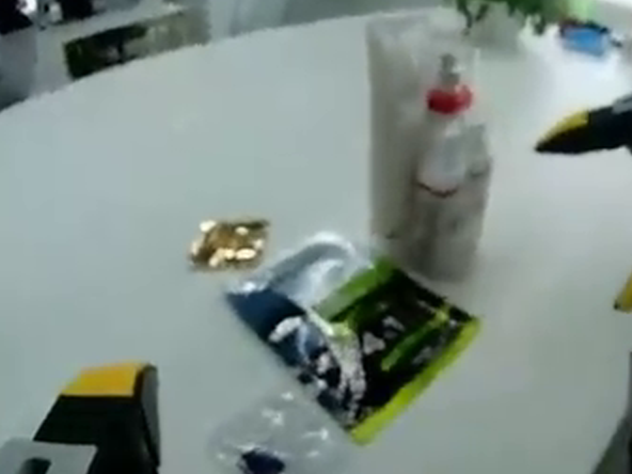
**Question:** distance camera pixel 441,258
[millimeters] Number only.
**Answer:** 286

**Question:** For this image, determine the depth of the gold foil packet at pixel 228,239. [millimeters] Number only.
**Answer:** 356

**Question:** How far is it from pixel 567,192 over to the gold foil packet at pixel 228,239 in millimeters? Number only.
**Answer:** 351

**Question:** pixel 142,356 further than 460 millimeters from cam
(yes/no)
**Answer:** No

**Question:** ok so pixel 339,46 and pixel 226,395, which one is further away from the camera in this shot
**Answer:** pixel 339,46

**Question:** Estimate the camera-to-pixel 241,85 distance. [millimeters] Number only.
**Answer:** 695

